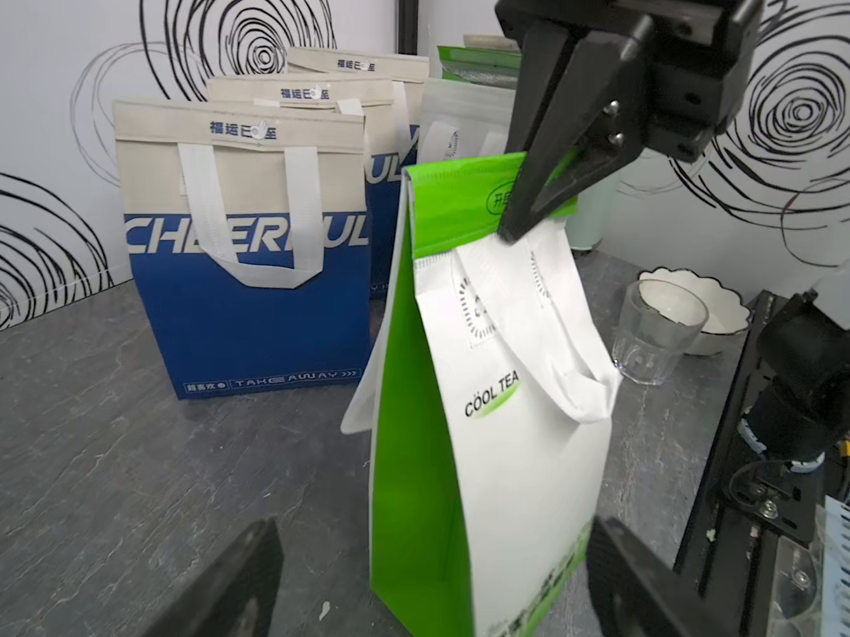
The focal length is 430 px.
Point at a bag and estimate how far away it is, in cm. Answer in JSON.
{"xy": [243, 179], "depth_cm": 35.7}
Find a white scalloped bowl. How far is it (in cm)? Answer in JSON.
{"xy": [726, 325], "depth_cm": 51.9}
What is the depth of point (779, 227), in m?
0.615
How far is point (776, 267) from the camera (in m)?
0.634
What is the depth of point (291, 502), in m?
0.365
